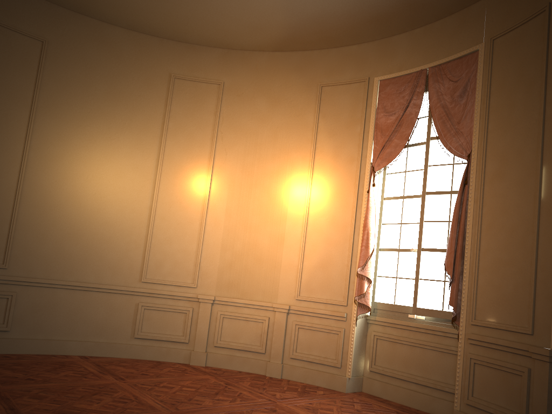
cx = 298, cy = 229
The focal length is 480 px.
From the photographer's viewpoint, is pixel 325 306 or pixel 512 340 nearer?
pixel 512 340

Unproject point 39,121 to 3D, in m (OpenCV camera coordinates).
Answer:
(-3.13, -1.31, 5.79)

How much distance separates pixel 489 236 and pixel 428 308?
3.51ft

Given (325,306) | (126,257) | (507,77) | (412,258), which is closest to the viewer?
(507,77)

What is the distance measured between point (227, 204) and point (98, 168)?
66.8 inches

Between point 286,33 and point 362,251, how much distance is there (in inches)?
115

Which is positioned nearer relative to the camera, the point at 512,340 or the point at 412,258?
the point at 512,340

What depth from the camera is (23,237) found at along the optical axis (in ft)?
18.6

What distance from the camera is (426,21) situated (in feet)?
17.8

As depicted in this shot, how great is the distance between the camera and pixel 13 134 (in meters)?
5.62

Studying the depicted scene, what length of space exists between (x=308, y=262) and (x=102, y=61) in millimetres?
3721

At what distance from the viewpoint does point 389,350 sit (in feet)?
17.8

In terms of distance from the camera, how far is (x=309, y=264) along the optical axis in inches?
234

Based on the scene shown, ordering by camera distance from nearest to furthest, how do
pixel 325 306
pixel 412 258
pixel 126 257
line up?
1. pixel 412 258
2. pixel 325 306
3. pixel 126 257

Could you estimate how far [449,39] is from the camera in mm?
5207

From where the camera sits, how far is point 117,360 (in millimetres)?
5805

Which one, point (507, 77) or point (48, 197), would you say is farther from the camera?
point (48, 197)

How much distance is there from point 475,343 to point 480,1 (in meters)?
3.46

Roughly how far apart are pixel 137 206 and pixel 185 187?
0.66 meters

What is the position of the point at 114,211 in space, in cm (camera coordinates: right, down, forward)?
(-237, -23, 615)

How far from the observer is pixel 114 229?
20.1 ft

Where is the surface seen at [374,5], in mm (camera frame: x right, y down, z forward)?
(839, -2447, 5223)

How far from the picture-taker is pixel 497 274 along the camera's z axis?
13.9 ft
